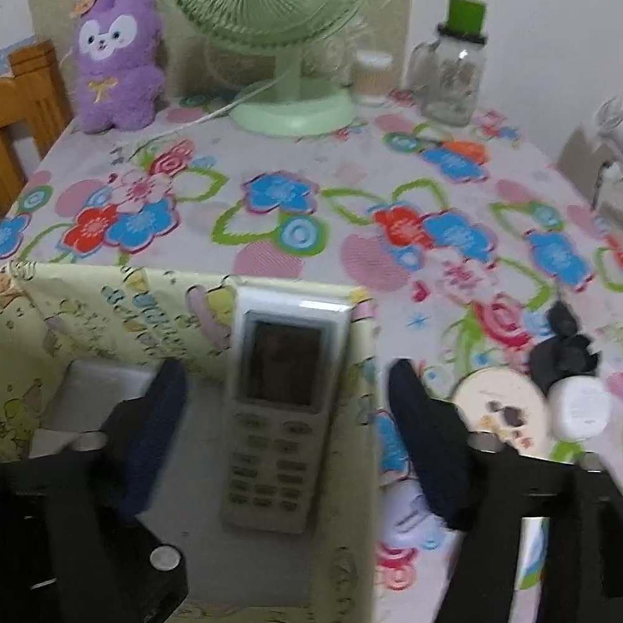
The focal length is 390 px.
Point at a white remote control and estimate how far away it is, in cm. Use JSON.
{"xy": [280, 409], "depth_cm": 14.8}
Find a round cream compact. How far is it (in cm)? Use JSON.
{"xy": [502, 409], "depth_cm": 20.5}
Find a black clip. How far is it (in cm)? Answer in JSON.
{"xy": [565, 340], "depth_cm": 22.9}
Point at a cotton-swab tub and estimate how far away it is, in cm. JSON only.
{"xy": [374, 77], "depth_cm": 49.5}
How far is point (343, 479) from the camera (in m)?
0.130
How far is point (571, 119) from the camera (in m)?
0.622
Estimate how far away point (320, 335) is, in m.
0.145
